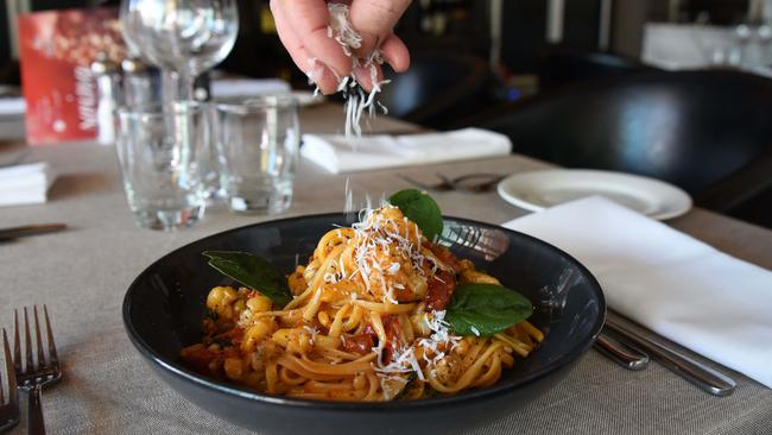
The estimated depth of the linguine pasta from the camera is 65.4 centimeters.
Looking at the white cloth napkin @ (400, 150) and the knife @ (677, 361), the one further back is the white cloth napkin.
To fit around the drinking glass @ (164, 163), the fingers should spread 6.6 centimeters.
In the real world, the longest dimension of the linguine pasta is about 19.6 centimeters.
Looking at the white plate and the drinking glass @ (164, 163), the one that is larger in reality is the white plate.
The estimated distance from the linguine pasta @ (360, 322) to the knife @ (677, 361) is 18.6 centimeters.
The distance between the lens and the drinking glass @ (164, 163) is 90.4 centimeters.
